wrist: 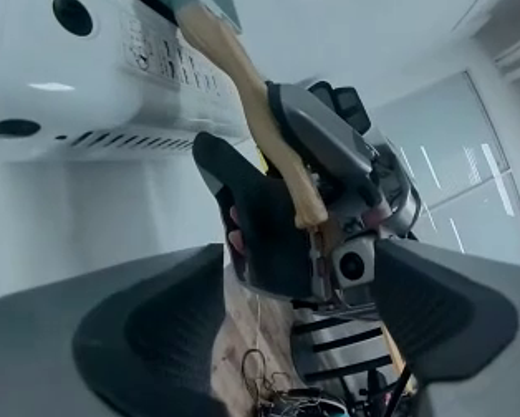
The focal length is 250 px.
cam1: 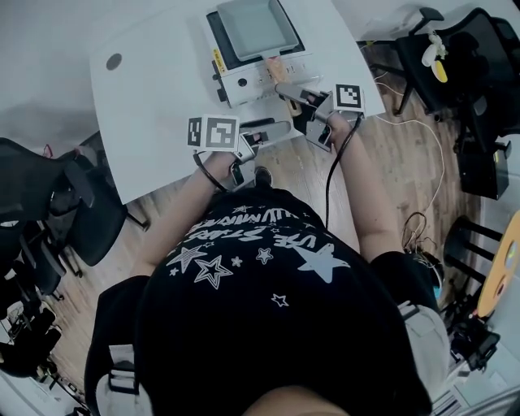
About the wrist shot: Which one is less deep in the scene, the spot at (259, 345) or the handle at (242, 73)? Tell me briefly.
The handle at (242, 73) is closer.
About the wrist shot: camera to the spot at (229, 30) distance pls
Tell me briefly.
Depth: 0.14 m.
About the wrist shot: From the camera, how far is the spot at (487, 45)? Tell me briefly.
Around 1.37 m.
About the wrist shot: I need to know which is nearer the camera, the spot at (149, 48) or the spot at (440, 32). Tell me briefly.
That would be the spot at (149, 48).
